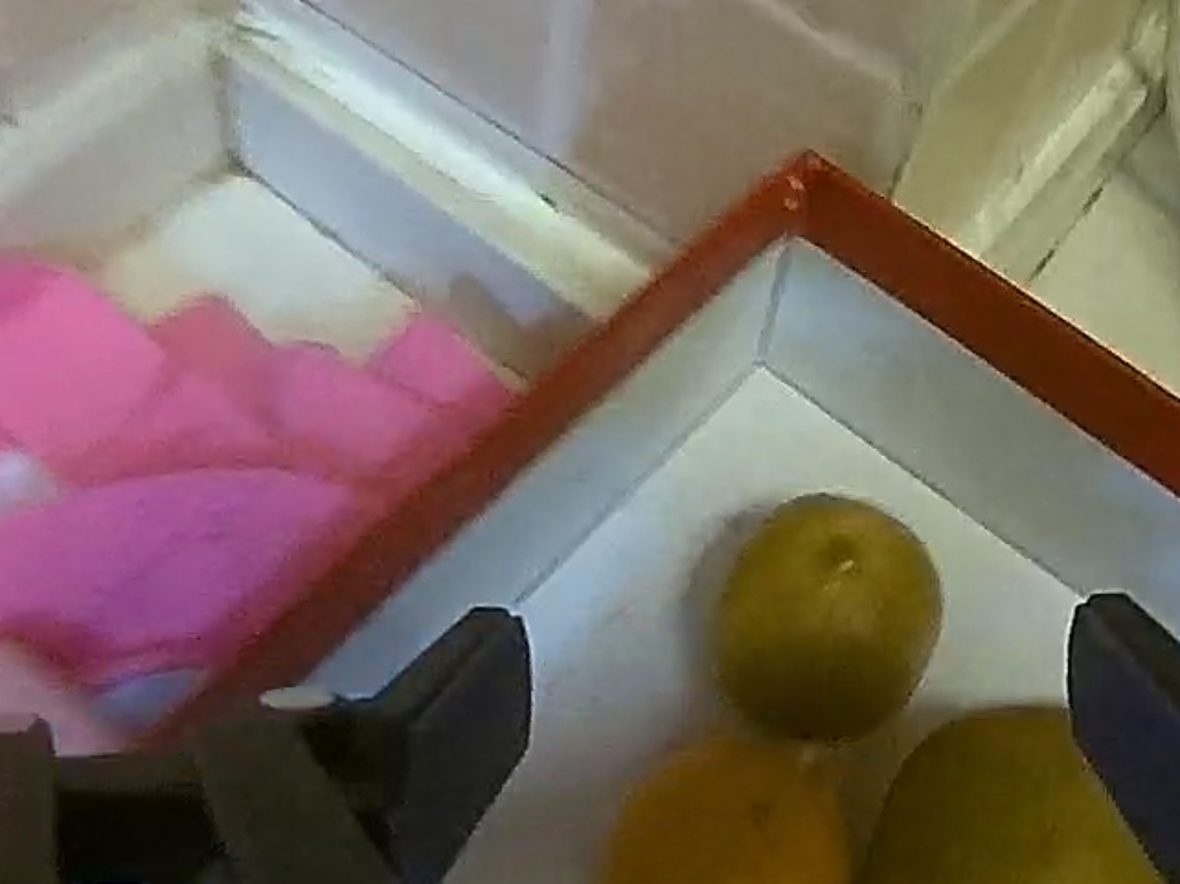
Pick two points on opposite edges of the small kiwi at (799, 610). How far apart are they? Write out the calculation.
True span ≈ 3.9 cm
Edge pixels: (723, 575), (923, 668)
Span in pixels = √((923 - 723)² + (668 - 575)²) = 221 px
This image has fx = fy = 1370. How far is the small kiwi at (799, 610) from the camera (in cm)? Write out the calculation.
Depth = focal length · true span / span in pixels = 1370 · 3.9 / 221 = 24.2 cm
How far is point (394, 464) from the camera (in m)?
0.27
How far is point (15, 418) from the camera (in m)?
0.28
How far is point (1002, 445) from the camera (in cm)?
26.5
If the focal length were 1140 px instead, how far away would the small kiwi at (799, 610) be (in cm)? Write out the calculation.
Depth = focal length · true span / span in pixels = 1140 · 3.9 / 221 = 20.1 cm
